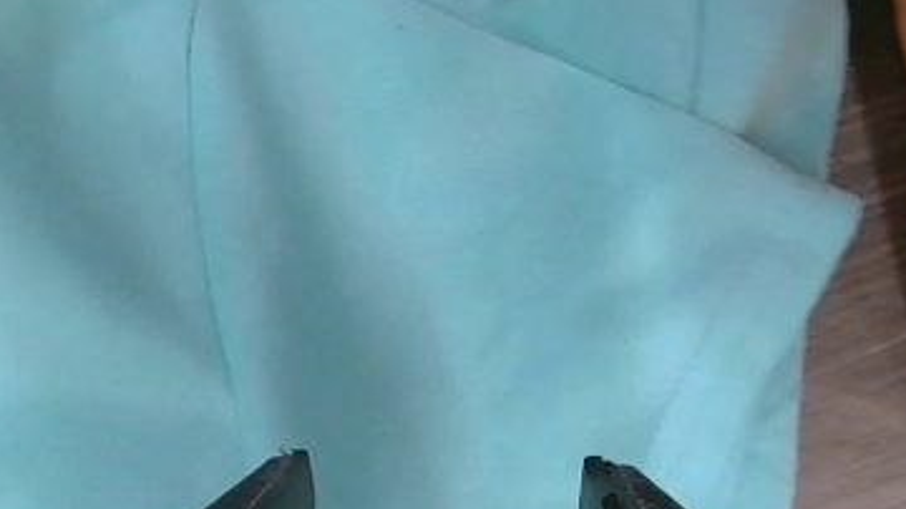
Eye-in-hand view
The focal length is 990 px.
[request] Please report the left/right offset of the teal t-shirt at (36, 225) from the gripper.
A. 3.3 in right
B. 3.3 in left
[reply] B
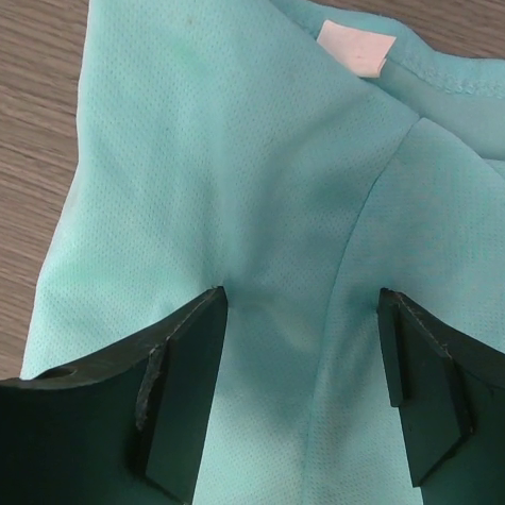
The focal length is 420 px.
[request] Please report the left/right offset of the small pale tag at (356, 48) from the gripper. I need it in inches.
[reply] 0.7 in right
